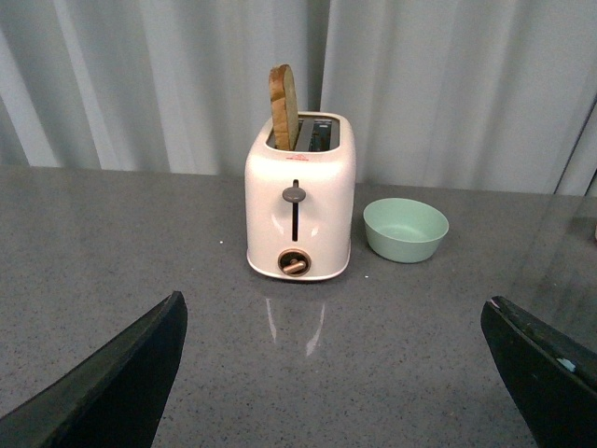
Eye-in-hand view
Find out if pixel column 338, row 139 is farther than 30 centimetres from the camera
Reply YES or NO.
YES

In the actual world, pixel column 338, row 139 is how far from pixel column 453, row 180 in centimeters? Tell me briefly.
It's about 36.5 centimetres.

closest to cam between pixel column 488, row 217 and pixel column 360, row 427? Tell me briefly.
That would be pixel column 360, row 427.

